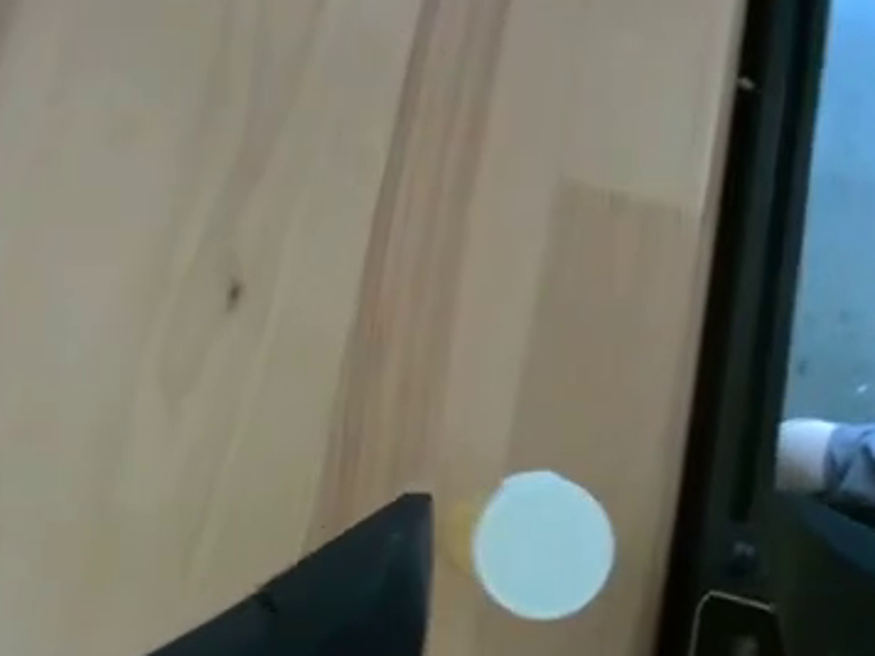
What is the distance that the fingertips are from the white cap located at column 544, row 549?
44 millimeters
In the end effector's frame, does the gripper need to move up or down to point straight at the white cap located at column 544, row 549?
down
